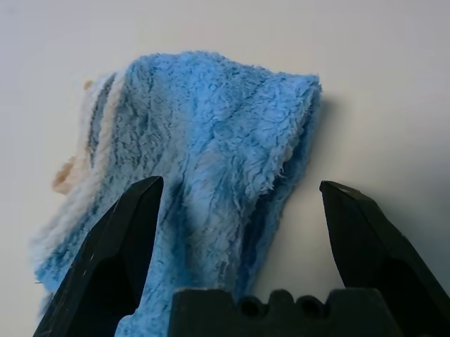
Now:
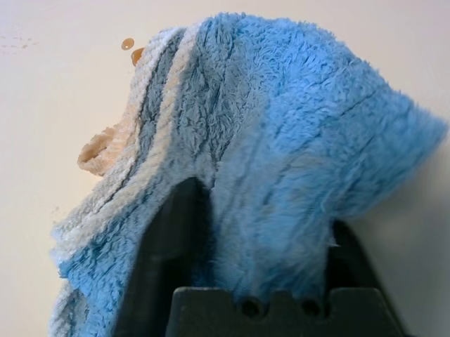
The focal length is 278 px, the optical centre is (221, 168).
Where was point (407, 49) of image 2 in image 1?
[303, 69]
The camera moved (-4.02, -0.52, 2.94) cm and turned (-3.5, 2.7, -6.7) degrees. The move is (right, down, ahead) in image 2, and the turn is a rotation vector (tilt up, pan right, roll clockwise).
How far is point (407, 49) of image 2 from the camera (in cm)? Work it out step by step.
Match in image 1: (303, 69)
Lens distortion: small
With the camera's turn undone = (303, 69) rotated by (3.5, -2.7, 6.7) degrees = (303, 61)
Shift in x = 303 - 407 = -104 px
Pixels from centre = 303 - 221 = 82 px
Depth = (focal length * move right - pixels from centre * move ahead) / shift = (278 * (-4.02) - 82 * 2.94) / (-104) = (-1117.56 - 241.08) / (-104) = -1358.64 / (-104) = 13.1 cm
